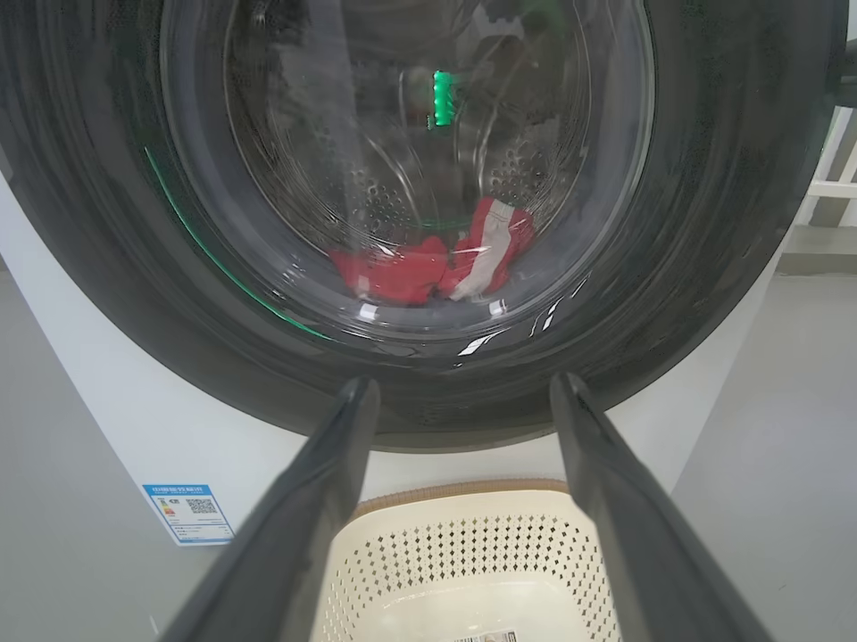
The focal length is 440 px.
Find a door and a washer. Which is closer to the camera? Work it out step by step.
Door: at (711, 224), depth ≈ 28.8 cm
Washer: at (131, 419), depth ≈ 38.0 cm
Comparison: 28.8 < 38.0
Closer to the camera: door
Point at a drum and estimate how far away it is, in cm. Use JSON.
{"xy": [372, 196], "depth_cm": 37.6}
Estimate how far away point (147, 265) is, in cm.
28.1
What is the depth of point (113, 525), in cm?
54.3
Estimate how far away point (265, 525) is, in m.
0.065
